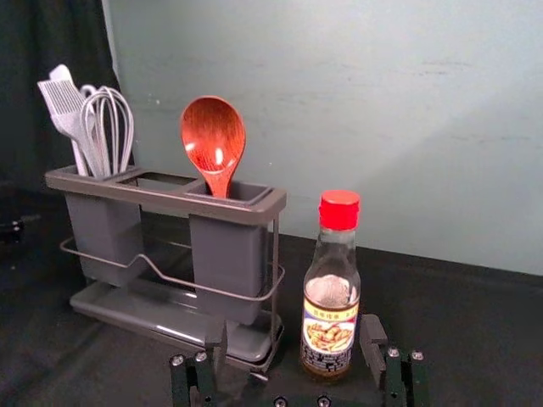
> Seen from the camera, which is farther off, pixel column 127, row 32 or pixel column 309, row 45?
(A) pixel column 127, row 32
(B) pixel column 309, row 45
(A) pixel column 127, row 32
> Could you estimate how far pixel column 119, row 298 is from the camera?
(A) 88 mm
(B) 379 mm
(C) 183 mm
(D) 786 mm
(B) 379 mm
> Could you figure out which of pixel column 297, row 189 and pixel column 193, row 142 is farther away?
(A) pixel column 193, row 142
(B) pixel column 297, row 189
(B) pixel column 297, row 189
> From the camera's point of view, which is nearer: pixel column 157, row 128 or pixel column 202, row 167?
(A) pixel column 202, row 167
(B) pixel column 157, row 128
(A) pixel column 202, row 167
